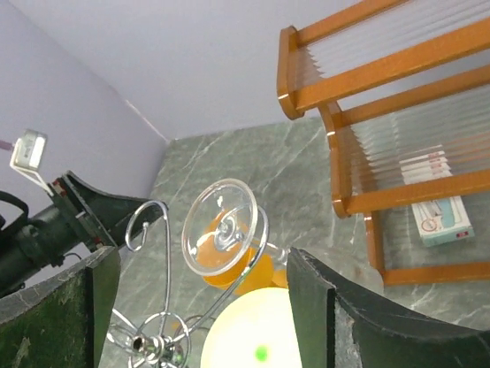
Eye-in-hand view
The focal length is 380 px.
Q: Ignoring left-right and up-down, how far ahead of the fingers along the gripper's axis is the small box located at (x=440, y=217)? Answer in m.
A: 0.213 metres in the pointing direction.
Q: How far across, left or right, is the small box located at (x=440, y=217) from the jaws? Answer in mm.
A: Maybe 277 millimetres to the right.
